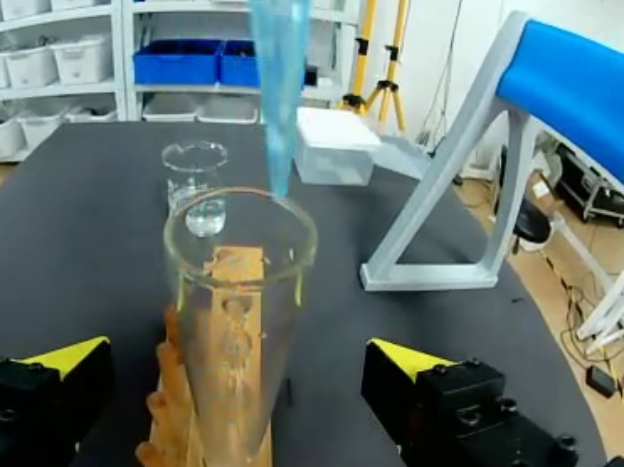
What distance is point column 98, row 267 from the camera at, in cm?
Roughly 29.2 cm.
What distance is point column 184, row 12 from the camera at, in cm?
Roughly 175.9 cm.
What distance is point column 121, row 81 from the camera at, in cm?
Roughly 147.3 cm.
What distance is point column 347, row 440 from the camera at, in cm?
Roughly 21.5 cm.
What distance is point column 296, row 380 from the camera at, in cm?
Roughly 24.8 cm.
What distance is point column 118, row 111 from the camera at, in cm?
Roughly 157.6 cm.
